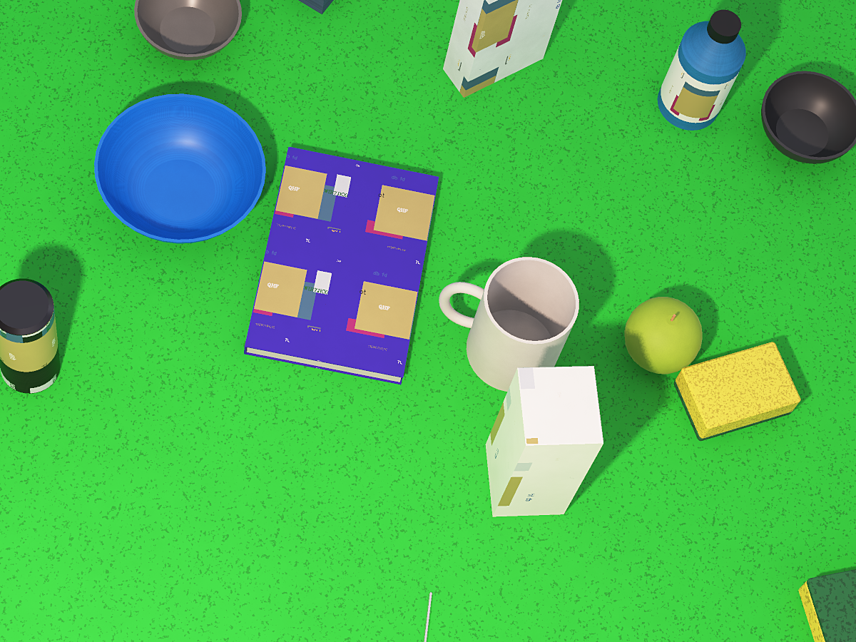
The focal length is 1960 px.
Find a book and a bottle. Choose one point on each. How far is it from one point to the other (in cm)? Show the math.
Book: pixel (342, 266), depth ≈ 183.4 cm
Bottle: pixel (702, 72), depth ≈ 187.5 cm
Difference in the image plane ≈ 39.1 cm
Depth difference = 187.5 - 183.4 = 4.1 cm
Distance = √(difference in the image plane² + depth difference²) = √(39.1² + 4.1²) = 39.3 cm
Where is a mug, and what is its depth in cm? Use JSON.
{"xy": [521, 312], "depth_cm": 185.2}
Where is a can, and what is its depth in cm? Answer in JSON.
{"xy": [28, 337], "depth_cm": 164.7}
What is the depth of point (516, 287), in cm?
180.8
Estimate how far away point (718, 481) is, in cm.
180.7
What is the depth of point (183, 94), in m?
1.854
